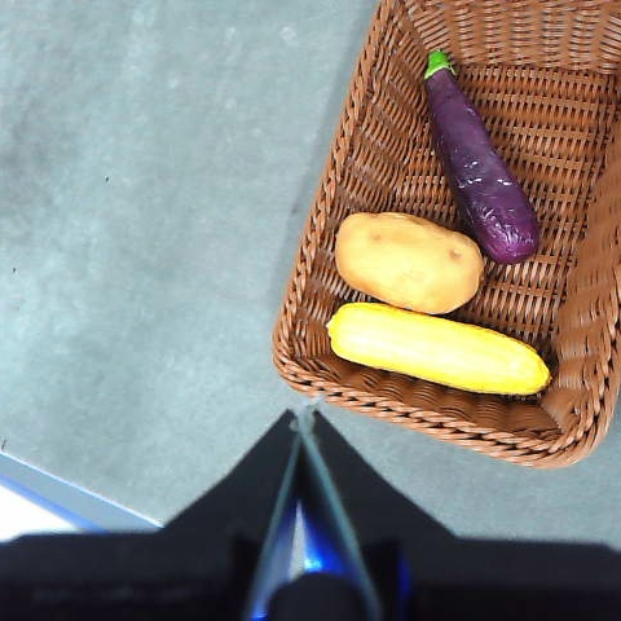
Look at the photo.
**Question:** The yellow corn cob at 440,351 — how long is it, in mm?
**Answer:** It comes to about 133 millimetres.

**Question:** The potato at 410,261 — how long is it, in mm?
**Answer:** It comes to about 90 millimetres.

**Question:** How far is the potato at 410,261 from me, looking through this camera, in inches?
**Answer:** 13.4 inches or so.

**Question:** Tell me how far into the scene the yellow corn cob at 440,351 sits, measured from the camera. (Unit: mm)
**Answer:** Close to 340 millimetres.

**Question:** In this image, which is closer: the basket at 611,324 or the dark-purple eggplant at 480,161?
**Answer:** The basket, I think.

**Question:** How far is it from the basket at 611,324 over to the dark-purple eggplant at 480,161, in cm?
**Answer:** They're about 12.5 centimetres apart.

